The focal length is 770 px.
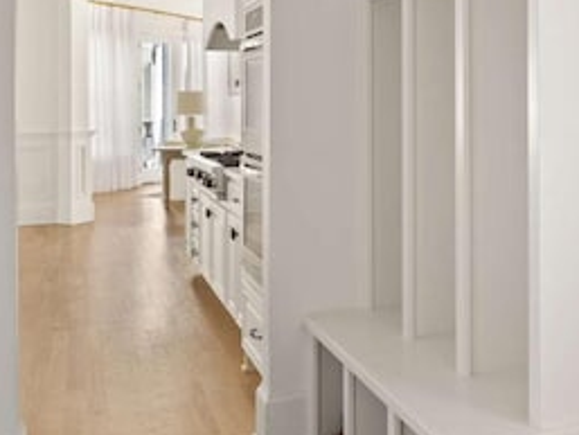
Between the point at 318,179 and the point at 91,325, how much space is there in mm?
2423

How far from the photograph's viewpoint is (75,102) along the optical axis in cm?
912

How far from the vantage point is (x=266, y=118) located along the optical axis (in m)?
2.94

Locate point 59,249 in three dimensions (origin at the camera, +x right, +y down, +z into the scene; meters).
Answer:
(-2.05, 0.25, 7.58)

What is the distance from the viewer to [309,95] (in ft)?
9.74

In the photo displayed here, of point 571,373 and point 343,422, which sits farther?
point 343,422

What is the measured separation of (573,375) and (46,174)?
7967 mm

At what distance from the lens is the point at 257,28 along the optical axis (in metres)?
3.22

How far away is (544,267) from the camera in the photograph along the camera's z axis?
6.18 feet

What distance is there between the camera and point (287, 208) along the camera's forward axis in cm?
300

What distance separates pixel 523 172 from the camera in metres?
2.30

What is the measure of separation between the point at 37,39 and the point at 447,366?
7442 mm

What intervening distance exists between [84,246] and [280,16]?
17.1 ft

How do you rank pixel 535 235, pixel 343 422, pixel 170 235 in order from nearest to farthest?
pixel 535 235 → pixel 343 422 → pixel 170 235

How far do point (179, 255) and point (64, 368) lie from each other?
10.0ft

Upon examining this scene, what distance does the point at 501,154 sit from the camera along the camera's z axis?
2273 millimetres

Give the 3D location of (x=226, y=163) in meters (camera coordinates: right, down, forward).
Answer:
(-0.35, -0.33, 4.63)

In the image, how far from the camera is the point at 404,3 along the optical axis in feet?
8.34

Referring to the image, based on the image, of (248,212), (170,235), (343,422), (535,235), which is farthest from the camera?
(170,235)

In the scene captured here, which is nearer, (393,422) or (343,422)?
(393,422)

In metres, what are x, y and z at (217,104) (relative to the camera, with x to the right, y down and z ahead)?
(-0.91, -1.49, 10.27)

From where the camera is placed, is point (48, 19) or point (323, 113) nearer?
point (323, 113)

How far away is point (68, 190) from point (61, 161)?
334 millimetres
